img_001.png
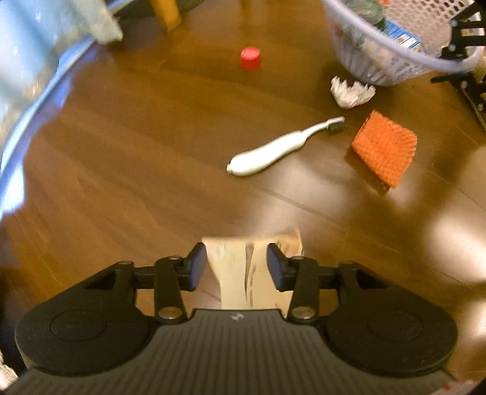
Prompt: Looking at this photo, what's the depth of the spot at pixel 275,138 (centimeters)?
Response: 29.9

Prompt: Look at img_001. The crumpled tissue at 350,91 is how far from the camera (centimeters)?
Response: 28.3

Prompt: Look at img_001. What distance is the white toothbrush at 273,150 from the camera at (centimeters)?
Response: 28.1

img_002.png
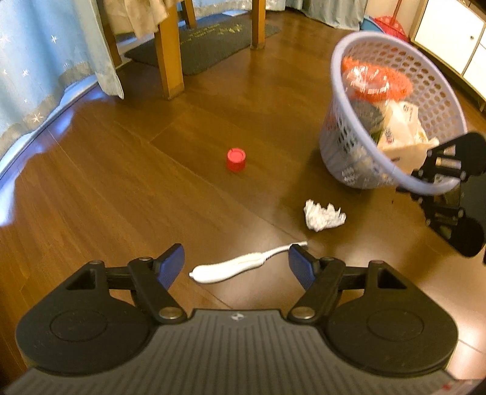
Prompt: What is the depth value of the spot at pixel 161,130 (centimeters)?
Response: 45.5

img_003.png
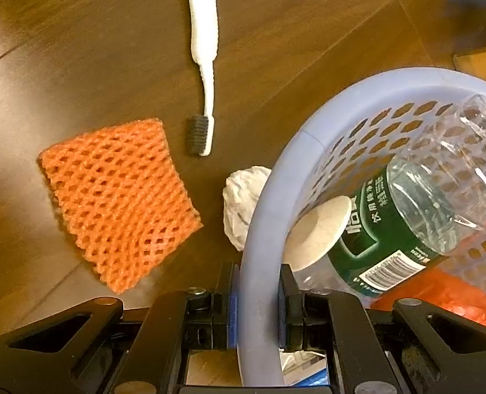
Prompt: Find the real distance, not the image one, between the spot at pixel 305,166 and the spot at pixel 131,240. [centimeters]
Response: 16.0

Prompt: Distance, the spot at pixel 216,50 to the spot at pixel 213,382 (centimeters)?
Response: 26.3

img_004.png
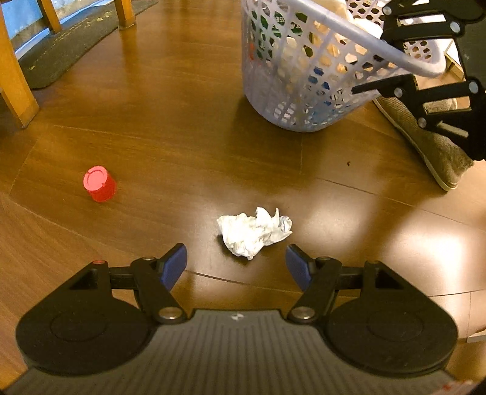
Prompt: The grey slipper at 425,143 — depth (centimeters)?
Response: 30.6

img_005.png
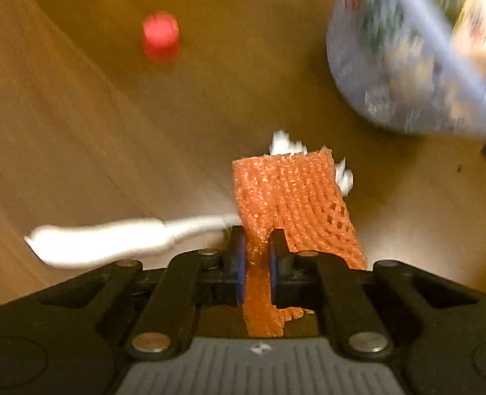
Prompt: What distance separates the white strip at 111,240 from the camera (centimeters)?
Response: 24.9

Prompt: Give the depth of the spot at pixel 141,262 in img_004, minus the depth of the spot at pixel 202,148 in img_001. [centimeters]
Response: -21.1

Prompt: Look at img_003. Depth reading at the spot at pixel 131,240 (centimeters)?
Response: 25.6

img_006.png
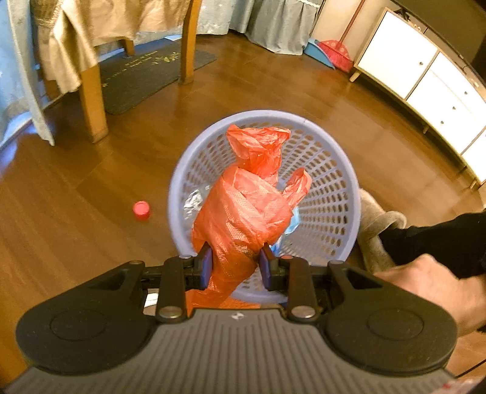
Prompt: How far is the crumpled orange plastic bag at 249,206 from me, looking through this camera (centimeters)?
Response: 13.8

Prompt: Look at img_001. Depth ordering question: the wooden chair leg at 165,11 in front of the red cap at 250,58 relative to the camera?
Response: no

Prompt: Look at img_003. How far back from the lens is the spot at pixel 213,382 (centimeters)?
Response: 30.9

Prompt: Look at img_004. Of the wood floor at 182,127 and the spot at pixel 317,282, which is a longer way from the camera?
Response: wood floor at 182,127

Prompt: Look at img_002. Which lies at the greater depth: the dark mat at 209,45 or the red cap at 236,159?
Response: dark mat

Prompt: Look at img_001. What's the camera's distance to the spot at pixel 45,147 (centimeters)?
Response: 37.5

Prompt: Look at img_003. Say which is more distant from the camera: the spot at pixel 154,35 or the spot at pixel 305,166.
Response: spot at pixel 154,35

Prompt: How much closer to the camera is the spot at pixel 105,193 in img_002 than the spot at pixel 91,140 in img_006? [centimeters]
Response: 11.6

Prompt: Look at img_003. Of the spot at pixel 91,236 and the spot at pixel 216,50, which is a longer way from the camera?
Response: spot at pixel 216,50

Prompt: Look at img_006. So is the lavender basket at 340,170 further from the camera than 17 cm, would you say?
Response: yes

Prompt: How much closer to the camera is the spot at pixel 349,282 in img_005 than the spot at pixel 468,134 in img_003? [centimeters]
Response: 9.5

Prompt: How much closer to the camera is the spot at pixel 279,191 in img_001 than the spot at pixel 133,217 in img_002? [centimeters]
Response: 7.8

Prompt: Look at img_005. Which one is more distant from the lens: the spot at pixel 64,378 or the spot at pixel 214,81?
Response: spot at pixel 214,81

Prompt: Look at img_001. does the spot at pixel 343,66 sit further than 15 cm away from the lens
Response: yes

